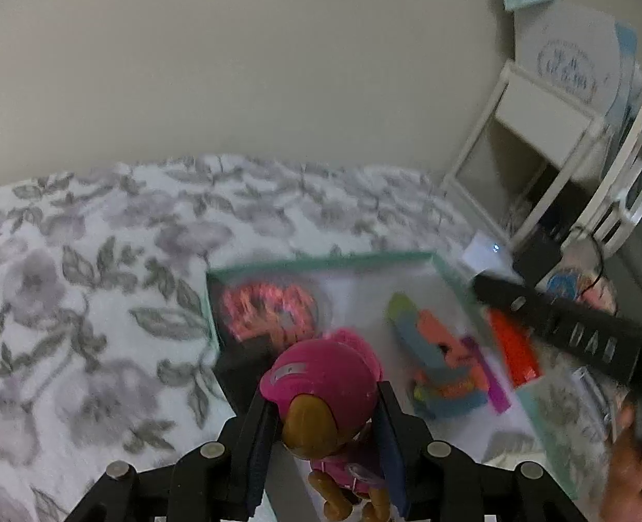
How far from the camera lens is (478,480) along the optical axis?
0.185 ft

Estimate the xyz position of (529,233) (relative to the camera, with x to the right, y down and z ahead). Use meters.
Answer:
(0.333, -0.056, 0.434)

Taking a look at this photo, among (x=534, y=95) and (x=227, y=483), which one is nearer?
(x=227, y=483)

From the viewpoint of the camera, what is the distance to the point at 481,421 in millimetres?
216

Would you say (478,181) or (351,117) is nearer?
(351,117)

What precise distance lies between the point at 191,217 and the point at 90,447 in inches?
8.74

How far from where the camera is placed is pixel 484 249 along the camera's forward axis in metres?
0.369

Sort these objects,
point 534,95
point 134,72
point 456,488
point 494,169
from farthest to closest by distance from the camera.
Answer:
point 494,169 > point 534,95 > point 134,72 > point 456,488

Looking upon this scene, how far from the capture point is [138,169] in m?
0.325

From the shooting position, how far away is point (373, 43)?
1.199 ft

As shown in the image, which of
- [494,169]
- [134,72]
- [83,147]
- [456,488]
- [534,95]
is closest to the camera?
[456,488]

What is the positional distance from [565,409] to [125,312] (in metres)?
0.448

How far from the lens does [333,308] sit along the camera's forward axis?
258mm

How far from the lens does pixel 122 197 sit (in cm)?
28.5

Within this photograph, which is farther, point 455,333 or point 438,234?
point 438,234

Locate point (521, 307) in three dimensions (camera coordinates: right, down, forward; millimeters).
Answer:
(91, 18, 124)

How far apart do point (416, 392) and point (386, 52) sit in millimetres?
434

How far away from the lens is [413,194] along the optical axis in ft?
1.536

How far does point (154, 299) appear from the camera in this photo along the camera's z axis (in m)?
0.217

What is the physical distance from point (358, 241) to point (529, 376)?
231 millimetres

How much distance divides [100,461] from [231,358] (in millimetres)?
110

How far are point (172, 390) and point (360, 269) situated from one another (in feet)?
0.611

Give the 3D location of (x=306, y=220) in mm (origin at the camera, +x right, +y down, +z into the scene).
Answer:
(-15, -43, 336)
